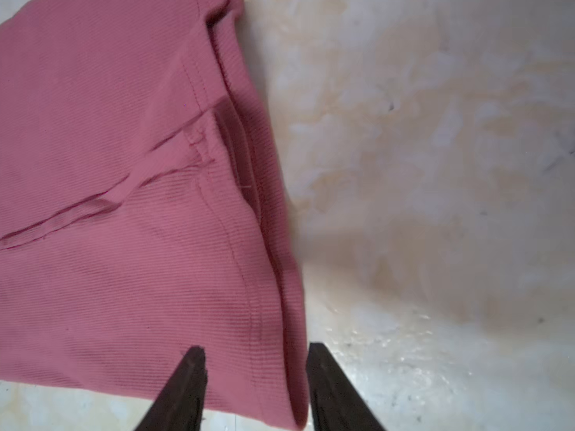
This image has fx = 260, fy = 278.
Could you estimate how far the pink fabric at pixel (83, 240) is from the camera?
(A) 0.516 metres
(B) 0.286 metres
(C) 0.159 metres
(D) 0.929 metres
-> (C) 0.159 metres
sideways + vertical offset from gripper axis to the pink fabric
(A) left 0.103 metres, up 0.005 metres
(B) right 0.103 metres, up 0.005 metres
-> (A) left 0.103 metres, up 0.005 metres
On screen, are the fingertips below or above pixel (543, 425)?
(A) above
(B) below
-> (A) above
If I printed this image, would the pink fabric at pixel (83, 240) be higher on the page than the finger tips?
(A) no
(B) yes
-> (B) yes
